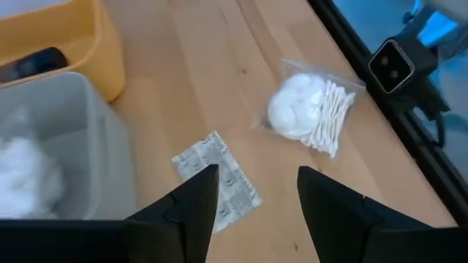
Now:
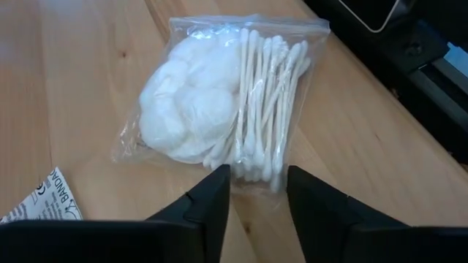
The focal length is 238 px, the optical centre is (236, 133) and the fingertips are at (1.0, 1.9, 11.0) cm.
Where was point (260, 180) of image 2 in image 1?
[326, 151]
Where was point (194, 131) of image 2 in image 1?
[301, 124]
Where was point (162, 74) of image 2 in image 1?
[285, 93]
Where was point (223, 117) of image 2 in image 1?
[314, 121]
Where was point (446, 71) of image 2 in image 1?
[412, 115]
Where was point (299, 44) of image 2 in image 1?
[351, 94]
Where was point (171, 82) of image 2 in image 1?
[289, 99]
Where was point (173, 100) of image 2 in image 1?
[291, 108]
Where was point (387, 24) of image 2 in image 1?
[393, 91]
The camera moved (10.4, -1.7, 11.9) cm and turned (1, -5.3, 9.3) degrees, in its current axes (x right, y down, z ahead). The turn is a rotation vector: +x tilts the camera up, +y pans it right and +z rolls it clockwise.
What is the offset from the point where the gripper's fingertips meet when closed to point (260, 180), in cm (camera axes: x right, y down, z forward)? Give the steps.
Same point in image 1: (326, 151)
Lens distortion: small
With the camera's turn undone = (326, 151) rotated by (-1, 5.3, -9.3) degrees = (354, 139)
Shift in x = 354 - 260 = 94 px
Pixels from centre = 354 - 236 = 118 px
Depth = (focal length * move right - pixels from centre * move ahead) / shift = (238 * 10.4 - 118 * 11.9) / 94 = (2475.2 - 1404.2) / 94 = 1071 / 94 = 11.4 cm
Right of the camera = (x - centre x) * depth / focal length = (260 - 236) * 11.4 / 238 = 1.1 cm
Down from the camera = (y - centre y) * depth / focal length = (180 - 133) * 11.4 / 238 = 2.3 cm
From the fingertips = (right, down, depth) - fingertips = (1.1, 2.3, 11.4) - (1.0, 1.9, 11.0) = (0.1, 0.4, 0.4) cm
Between the fingers? yes
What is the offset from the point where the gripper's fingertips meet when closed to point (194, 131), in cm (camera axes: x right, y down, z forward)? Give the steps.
Same point in image 1: (301, 124)
Lens distortion: small
With the camera's turn undone = (301, 124) rotated by (-1, 5.3, -9.3) degrees = (323, 115)
Shift in x = 323 - 194 = 129 px
Pixels from centre = 323 - 236 = 87 px
Depth = (focal length * move right - pixels from centre * move ahead) / shift = (238 * 10.4 - 87 * 11.9) / 129 = (2475.2 - 1035.3) / 129 = 1439.9 / 129 = 11.2 cm
Right of the camera = (x - centre x) * depth / focal length = (194 - 236) * 11.2 / 238 = -2.0 cm
Down from the camera = (y - centre y) * depth / focal length = (131 - 133) * 11.2 / 238 = -0.1 cm
From the fingertips = (right, down, depth) - fingertips = (-2.0, -0.1, 11.2) - (1.0, 1.9, 11.0) = (-3.0, -2.0, 0.2) cm
Between the fingers? no
